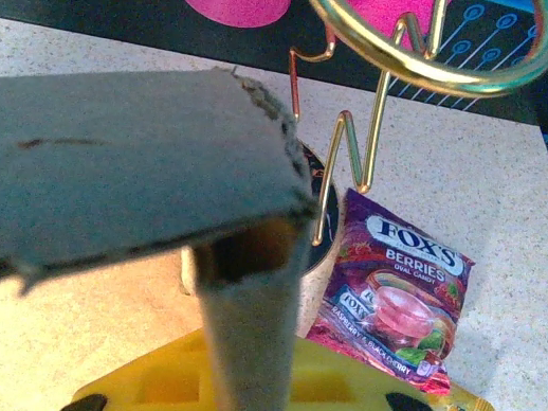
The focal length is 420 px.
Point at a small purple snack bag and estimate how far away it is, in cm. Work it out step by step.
Pixel: (389, 311)
Opposite edges: (332, 275), (459, 310)
Span in the image = √((459 − 332)² + (310 − 275)²) = 132 px
Physical span ≈ 10.8 cm
Depth = focal length × physical span ÷ span in the image = 420 × 10.8 ÷ 132 = 34.4 cm
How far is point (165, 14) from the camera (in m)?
0.395
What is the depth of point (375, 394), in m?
0.062
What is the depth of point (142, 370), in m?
0.070
